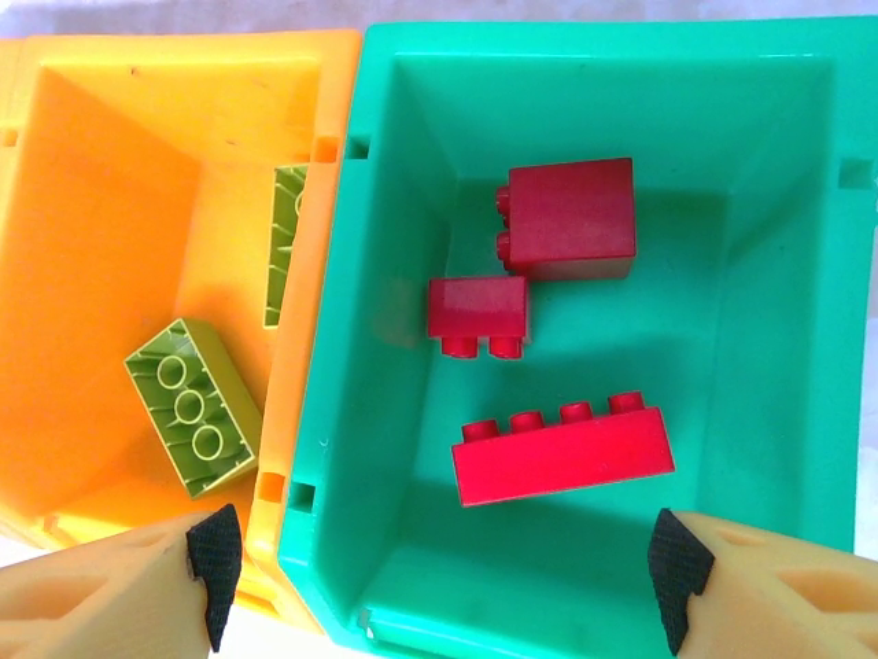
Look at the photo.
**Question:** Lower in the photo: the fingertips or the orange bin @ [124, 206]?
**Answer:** In the photo, the fingertips appear lower than the orange bin @ [124, 206].

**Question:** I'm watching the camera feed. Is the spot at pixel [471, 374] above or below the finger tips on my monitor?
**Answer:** The spot at pixel [471, 374] appears above the finger tips in the photo.

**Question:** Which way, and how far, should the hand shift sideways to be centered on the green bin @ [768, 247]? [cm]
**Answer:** Just about 8.7 cm to the right.

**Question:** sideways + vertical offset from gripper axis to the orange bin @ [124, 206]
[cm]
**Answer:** Approximately 12.2 cm to the left and 2.7 cm up.

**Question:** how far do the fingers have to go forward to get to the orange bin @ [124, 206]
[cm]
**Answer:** 14.0 cm more.

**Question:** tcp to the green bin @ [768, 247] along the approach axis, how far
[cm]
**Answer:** Close to 6.9 cm.

